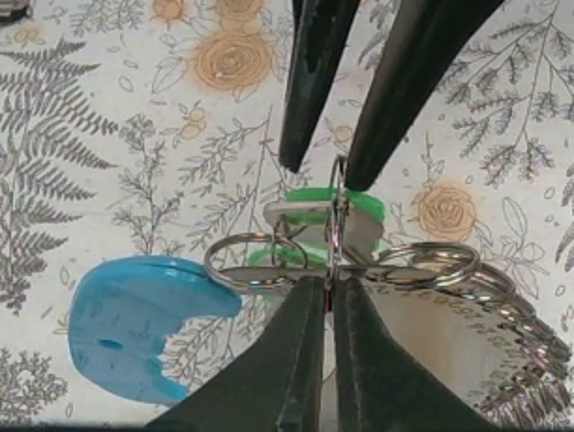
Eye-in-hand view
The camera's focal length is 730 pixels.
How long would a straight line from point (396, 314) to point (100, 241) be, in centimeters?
~22.0 cm.

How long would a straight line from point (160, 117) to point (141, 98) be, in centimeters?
~1.7 cm.

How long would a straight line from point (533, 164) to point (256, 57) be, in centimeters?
~15.2 cm.

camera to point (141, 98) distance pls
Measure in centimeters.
~38.0 cm.

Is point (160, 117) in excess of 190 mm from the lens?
Yes.

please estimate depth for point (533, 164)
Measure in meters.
~0.330 m.

